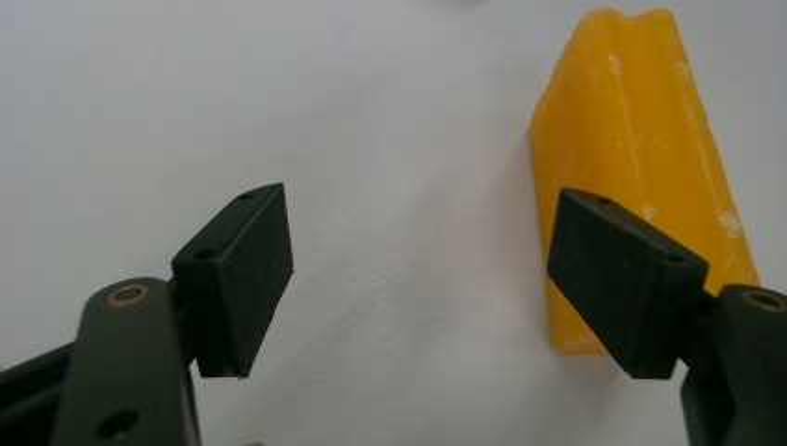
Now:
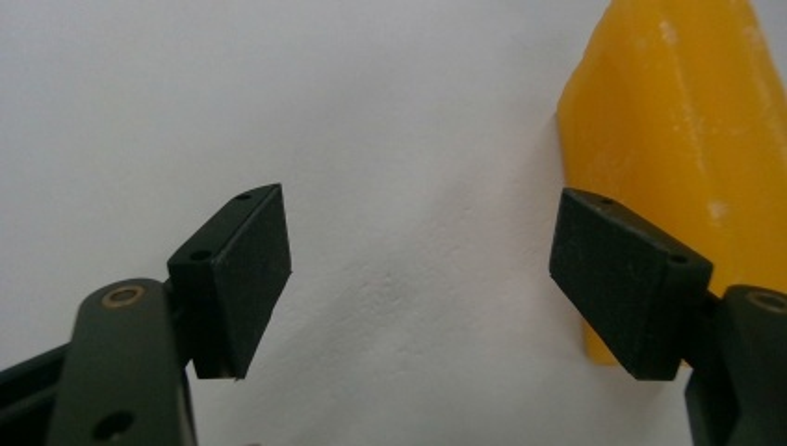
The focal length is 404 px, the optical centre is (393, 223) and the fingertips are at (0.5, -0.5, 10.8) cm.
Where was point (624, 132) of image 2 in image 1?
[581, 147]
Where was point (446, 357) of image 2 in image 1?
[426, 347]
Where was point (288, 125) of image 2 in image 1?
[283, 133]
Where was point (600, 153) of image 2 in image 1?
[562, 165]
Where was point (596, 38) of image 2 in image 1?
[560, 66]
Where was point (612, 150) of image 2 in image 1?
[571, 162]
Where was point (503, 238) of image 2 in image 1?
[479, 241]
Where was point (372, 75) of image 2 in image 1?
[362, 89]
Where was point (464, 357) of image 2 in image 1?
[443, 347]
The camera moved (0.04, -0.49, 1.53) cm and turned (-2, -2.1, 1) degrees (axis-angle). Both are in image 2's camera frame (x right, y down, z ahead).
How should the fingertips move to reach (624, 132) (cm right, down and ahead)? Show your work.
Same point in image 1: (581, 147)
Lens distortion: small
With the camera's turn undone = (581, 147) rotated by (2, 2.1, -1) degrees = (599, 127)
Shift in x = 599 - 624 = -25 px
Pixels from centre = 599 - 393 = 206 px
Depth = (focal length * move right - pixels from centre * move ahead) / shift = (404 * 0.04 - 206 * 1.53) / (-25) = (16.16 - 315.18) / (-25) = -299.02 / (-25) = 12.0 cm
Right of the camera = (x - centre x) * depth / focal length = (624 - 393) * 12.0 / 404 = 6.9 cm
Down from the camera = (y - centre y) * depth / focal length = (132 - 223) * 12.0 / 404 = -2.7 cm
From the fingertips = (right, down, depth) - fingertips = (6.9, -2.7, 12.0) - (0.5, -0.5, 10.8) = (6.4, -2.2, 1.2) cm
Would closing now pinch that exact spot? no
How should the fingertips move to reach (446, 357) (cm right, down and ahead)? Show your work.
Same point in image 1: (426, 347)
Lens distortion: small
With the camera's turn undone = (426, 347) rotated by (2, 2.1, -1) degrees = (443, 331)
Shift in y = 331 - 357 = -26 px
Pixels from centre = 331 - 223 = 108 px
Depth = (focal length * move down - pixels from centre * move ahead) / shift = (404 * (-0.49) - 108 * 1.53) / (-26) = (-197.96 - 165.24) / (-26) = -363.2 / (-26) = 14.0 cm
Right of the camera = (x - centre x) * depth / focal length = (446 - 393) * 14.0 / 404 = 1.8 cm
Down from the camera = (y - centre y) * depth / focal length = (357 - 223) * 14.0 / 404 = 4.6 cm
From the fingertips = (right, down, depth) - fingertips = (1.8, 4.6, 14.0) - (0.5, -0.5, 10.8) = (1.3, 5.1, 3.2) cm
Would closing now pinch that exact spot? no
